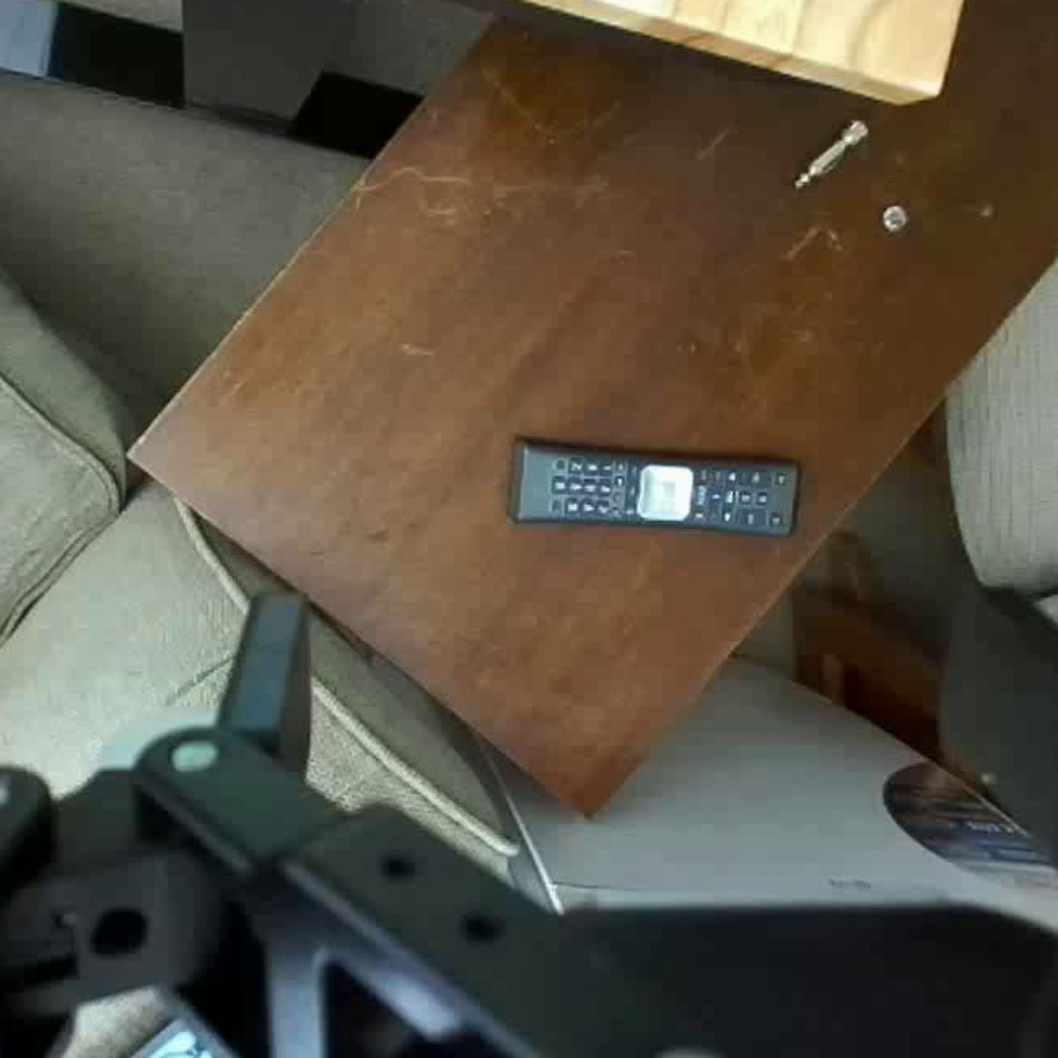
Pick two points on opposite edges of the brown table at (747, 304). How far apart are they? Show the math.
True size ≈ 40.0 cm
Endpoints: (460, 63), (907, 438)
Apparent size = sqrt((907 - 460)^2 + (438 - 63)^2) = 583 px
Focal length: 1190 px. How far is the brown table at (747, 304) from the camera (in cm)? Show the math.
Distance = focal length * true size / apparent size = 1190 * 40.0 / 583 = 81.6 cm
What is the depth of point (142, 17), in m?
1.180
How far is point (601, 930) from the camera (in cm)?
8.4
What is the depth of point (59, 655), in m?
0.758
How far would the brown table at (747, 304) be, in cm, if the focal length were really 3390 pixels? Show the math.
Distance = focal length * true size / apparent size = 3390 * 40.0 / 583 = 232.6 cm
